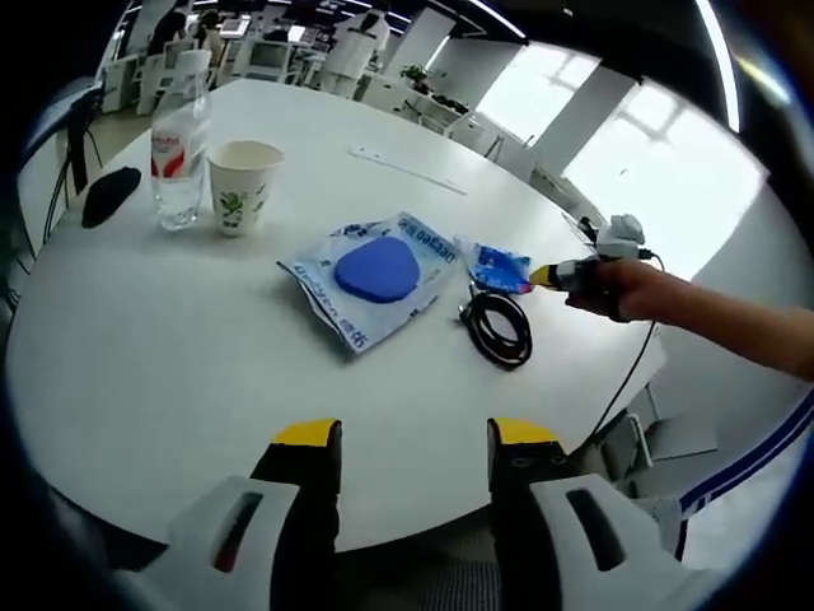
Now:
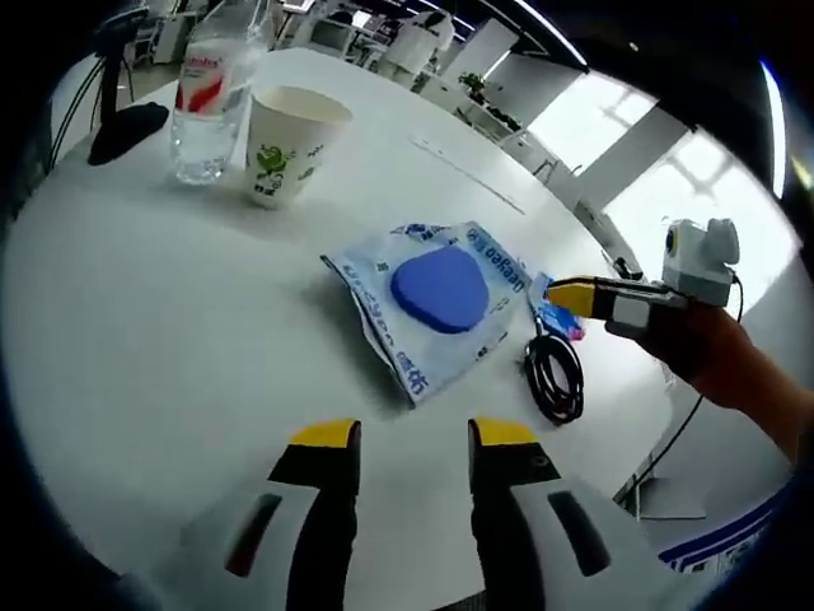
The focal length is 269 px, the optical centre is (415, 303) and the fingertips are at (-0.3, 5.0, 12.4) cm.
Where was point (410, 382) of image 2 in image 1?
[352, 339]
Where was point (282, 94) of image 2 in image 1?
[230, 151]
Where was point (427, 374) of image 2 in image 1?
[367, 333]
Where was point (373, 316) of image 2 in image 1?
[319, 297]
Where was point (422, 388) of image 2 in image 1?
[363, 343]
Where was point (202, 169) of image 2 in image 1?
[180, 217]
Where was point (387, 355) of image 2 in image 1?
[333, 323]
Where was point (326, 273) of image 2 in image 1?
[284, 274]
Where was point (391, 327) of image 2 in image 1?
[334, 303]
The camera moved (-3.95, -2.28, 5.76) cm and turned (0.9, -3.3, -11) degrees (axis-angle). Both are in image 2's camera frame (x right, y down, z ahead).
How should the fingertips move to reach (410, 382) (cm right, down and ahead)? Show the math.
Same point in image 1: (352, 339)
Lens distortion: small
Without the rotation = (352, 339) rotated by (-0.9, 3.3, 11) degrees = (362, 332)
Parallax in y = 332 - 382 = -50 px
Pixels from centre = 332 - 303 = 29 px
Depth = (focal length · move down - pixels from centre · move ahead) / parallax = (269 · (-2.28) - 29 · 5.76) / (-50) = (-613.32 - 167.04) / (-50) = -780.36 / (-50) = 15.6 cm
Right of the camera = (x - centre x) · depth / focal length = (410 - 415) · 15.6 / 269 = -0.3 cm
Down from the camera = (y - centre y) · depth / focal length = (382 - 303) · 15.6 / 269 = 4.6 cm
From the fingertips = (right, down, depth) - fingertips = (-0.3, 4.6, 15.6) - (-0.3, 5.0, 12.4) = (0.0, -0.4, 3.2) cm
If I closed now, would that point be between the fingertips? no
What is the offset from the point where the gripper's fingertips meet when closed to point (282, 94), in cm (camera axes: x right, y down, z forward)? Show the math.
Same point in image 1: (230, 151)
Lens distortion: too large to triangulate
Depth by eye ≈ 13.0 cm
Right of the camera ≈ -9.5 cm
Down from the camera ≈ -14.9 cm
From the fingertips = (right, down, depth) - fingertips = (-9.5, -14.9, 13.0) - (-0.3, 5.0, 12.4) = (-9.2, -19.9, 0.6) cm
If I closed now, would that point be between the fingertips? no
